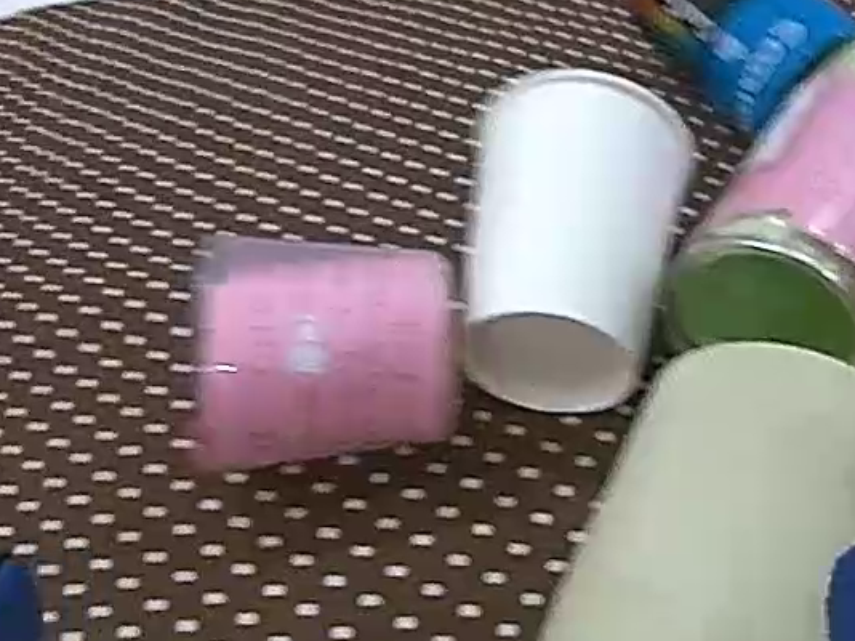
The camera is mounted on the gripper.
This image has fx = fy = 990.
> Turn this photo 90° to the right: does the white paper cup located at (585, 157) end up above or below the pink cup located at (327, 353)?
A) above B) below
B
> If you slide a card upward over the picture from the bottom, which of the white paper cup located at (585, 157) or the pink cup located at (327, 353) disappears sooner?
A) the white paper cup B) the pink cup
B
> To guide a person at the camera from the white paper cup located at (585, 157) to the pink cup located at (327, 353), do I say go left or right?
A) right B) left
B
